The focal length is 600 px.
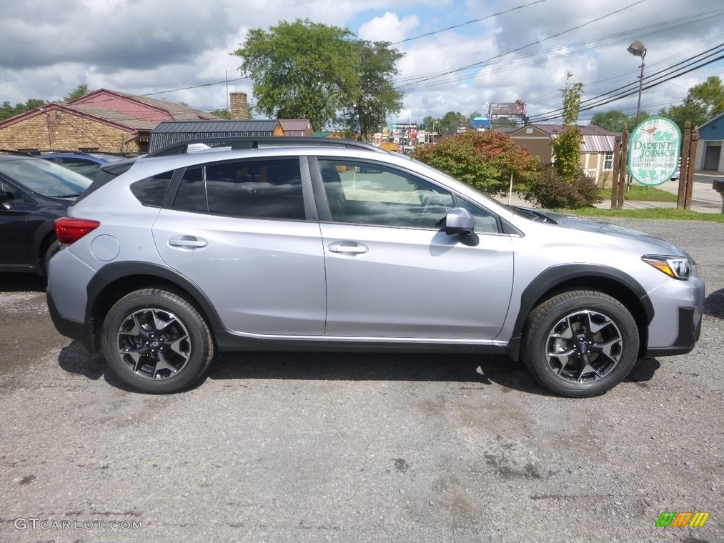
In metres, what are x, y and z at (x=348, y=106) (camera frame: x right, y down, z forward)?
(-1.21, -14.73, 53.41)

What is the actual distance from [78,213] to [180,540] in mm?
2493

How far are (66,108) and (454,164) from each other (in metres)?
26.1

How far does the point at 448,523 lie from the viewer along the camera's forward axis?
9.58ft

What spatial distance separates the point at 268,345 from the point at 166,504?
4.61 ft

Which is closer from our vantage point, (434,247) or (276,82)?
(434,247)

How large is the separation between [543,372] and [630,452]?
31.3 inches

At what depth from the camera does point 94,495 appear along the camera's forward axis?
3126 mm

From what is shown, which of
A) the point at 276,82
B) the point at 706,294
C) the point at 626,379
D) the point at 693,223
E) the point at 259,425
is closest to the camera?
the point at 259,425

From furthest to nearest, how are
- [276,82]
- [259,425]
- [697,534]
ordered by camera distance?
[276,82] > [259,425] > [697,534]

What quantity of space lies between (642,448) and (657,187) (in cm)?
4033

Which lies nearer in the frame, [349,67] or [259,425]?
[259,425]

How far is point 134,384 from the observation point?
425 cm

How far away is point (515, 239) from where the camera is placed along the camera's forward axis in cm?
406

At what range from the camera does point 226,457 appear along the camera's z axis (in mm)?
3490

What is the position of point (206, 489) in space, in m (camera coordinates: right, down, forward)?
(-0.83, 1.16, 3.19)

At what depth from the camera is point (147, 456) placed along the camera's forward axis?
3502 millimetres

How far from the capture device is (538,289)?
13.2 ft

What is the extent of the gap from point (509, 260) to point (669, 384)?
1668mm

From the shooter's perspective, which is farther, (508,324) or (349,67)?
(349,67)

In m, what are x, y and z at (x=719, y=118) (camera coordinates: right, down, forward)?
(30.03, -12.83, 50.16)

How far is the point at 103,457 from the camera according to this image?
137 inches

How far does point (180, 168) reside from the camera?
428cm
